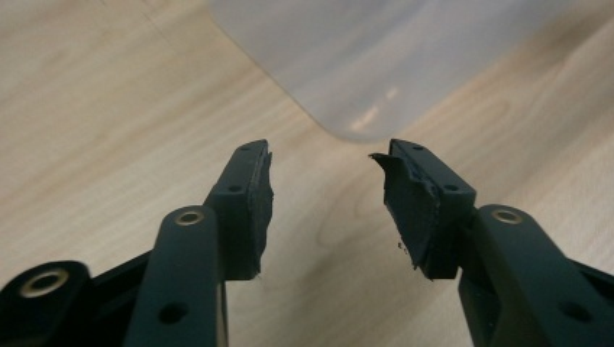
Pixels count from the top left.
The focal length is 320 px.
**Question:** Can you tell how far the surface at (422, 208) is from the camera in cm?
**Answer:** 8.6

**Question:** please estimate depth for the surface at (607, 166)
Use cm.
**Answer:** 14.9

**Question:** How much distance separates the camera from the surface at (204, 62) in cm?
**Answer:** 20.5

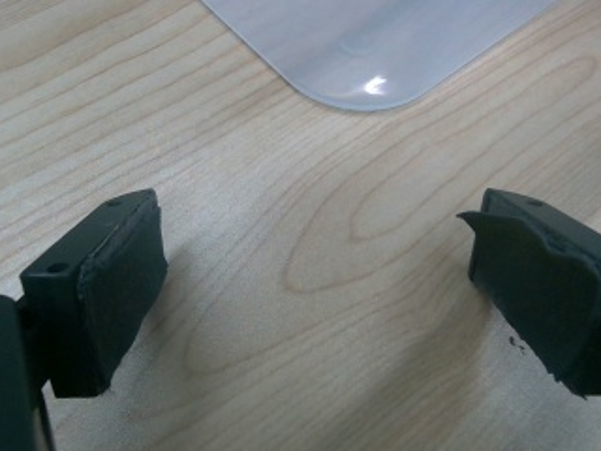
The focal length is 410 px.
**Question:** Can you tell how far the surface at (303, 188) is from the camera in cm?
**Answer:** 11.4

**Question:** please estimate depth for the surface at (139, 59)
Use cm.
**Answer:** 13.1

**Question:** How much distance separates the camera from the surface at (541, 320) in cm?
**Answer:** 7.2

